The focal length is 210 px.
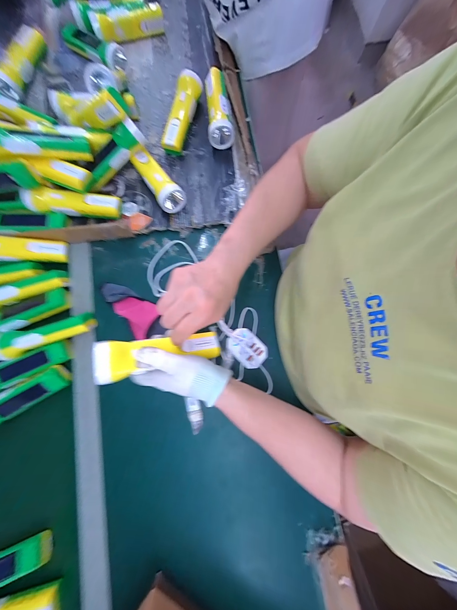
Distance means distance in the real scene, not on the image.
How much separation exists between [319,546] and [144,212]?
0.693 metres

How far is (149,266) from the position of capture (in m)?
0.442

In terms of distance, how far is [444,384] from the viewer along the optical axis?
158mm

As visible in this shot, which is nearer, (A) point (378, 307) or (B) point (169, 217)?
(A) point (378, 307)

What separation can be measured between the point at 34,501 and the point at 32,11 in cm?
122.6

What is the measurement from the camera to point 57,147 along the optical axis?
0.384m

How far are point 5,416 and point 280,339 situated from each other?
0.511 m

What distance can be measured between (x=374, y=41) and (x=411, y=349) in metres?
2.258

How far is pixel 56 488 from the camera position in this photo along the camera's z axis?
1.711ft

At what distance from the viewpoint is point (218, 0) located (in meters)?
0.440

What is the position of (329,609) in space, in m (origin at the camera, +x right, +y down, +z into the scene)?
(0.155, 0.469, 0.327)

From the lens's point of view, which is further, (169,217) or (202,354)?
(169,217)

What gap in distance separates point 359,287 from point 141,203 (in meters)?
0.447

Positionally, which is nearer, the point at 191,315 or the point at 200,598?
the point at 191,315

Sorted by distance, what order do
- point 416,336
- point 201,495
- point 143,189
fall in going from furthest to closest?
point 143,189, point 201,495, point 416,336

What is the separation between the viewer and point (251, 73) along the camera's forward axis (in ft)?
1.786

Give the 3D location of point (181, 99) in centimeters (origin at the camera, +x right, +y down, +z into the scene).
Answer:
(-10.1, -44.0, 45.6)

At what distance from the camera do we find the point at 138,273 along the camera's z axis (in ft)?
1.447

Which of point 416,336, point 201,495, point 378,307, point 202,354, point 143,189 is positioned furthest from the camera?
point 143,189

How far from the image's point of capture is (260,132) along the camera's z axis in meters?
1.451

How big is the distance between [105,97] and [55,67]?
34.0 centimetres

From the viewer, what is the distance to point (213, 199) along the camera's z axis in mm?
460

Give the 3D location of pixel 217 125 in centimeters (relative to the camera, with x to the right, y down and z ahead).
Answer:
(-2.3, -37.3, 44.2)
